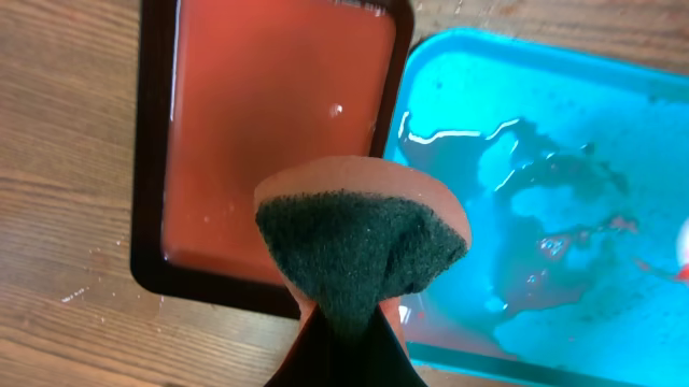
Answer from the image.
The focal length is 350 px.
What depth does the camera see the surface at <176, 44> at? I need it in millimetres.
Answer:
276 millimetres.
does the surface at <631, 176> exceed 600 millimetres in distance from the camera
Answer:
No.
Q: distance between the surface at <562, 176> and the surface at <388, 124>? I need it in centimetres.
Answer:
16.3 centimetres.
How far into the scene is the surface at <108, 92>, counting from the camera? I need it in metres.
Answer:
0.292 metres.
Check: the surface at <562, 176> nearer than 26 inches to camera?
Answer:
Yes.
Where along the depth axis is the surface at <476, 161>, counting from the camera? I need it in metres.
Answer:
0.302 metres.
